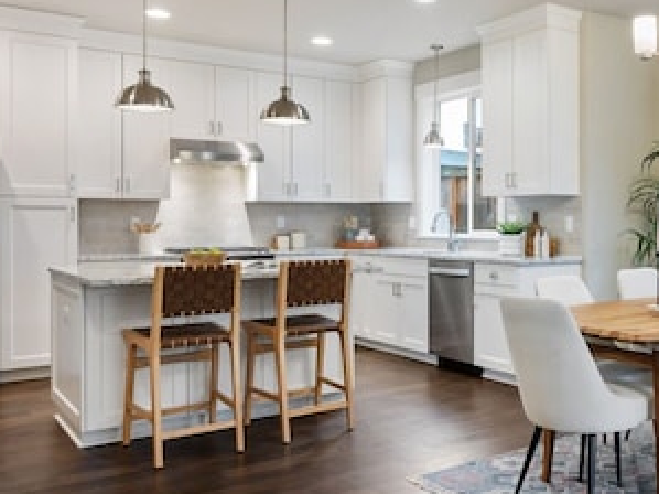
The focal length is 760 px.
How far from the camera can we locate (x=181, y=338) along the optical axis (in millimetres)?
3957

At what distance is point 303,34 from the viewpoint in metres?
6.36

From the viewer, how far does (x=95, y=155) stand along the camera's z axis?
6.48 m

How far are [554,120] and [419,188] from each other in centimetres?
221

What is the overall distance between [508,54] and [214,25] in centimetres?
231

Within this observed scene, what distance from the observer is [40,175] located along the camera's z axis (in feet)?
20.0

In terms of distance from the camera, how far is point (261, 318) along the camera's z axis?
4.56 metres

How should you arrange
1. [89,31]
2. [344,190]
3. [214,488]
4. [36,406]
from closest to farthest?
[214,488]
[36,406]
[89,31]
[344,190]

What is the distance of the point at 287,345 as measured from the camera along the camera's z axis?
4510 mm

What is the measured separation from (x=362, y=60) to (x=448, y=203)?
1.62 metres

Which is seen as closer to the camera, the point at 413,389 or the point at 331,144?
the point at 413,389

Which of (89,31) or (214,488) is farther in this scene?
(89,31)

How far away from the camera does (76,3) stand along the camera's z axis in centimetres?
569

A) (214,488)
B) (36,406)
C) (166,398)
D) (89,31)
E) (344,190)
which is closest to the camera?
(214,488)

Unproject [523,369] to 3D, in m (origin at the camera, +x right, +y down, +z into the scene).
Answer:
(0.74, 0.47, 2.84)

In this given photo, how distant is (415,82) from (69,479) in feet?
15.9

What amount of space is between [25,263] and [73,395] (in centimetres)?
201

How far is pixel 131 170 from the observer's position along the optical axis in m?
6.60

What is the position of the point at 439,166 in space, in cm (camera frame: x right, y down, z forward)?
(106, -77, 716)

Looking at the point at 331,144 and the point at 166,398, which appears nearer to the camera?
the point at 166,398

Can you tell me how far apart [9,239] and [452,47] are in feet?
12.4

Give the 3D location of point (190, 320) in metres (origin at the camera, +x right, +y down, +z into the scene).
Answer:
(-0.73, 0.40, 4.41)

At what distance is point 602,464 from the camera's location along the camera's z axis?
11.2ft
